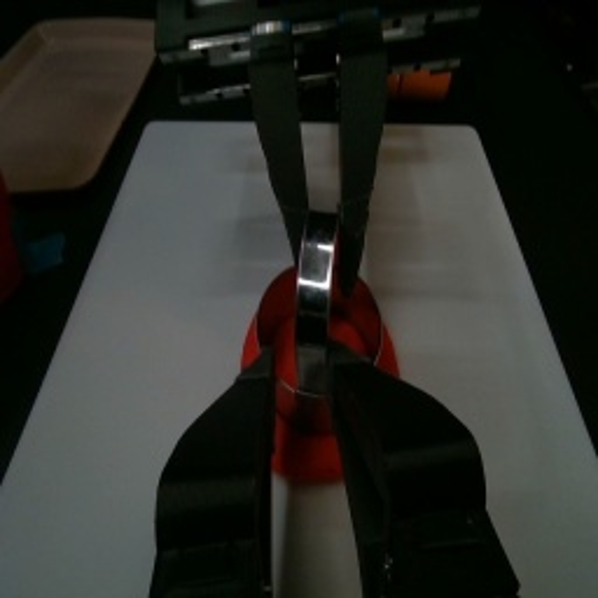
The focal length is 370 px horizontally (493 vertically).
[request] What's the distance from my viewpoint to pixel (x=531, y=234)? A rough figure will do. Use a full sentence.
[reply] The distance from the camera to pixel (x=531, y=234) is 0.25 metres.
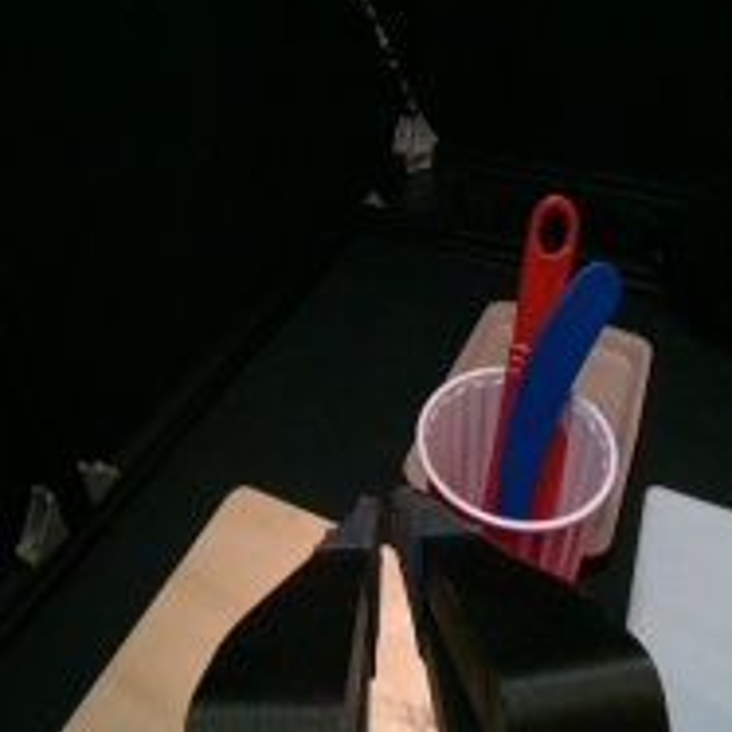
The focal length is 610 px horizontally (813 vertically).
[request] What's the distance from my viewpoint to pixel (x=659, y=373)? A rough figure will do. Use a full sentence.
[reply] The distance from the camera to pixel (x=659, y=373) is 0.52 metres.
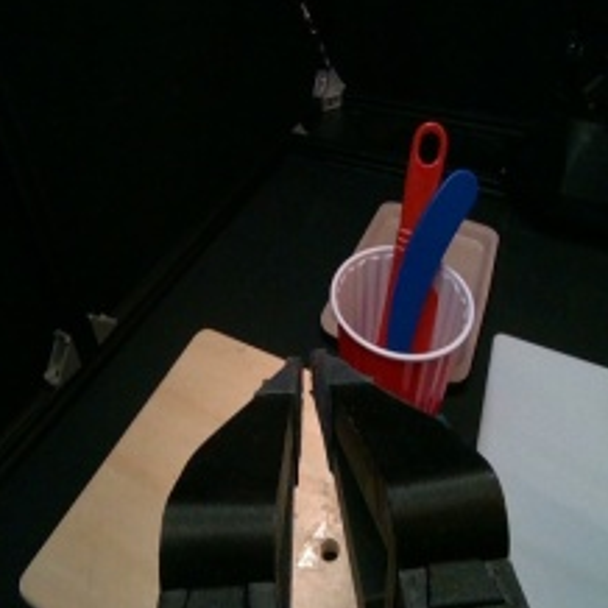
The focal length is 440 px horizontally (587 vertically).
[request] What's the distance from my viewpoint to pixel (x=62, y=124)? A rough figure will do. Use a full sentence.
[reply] The distance from the camera to pixel (x=62, y=124) is 0.37 metres.
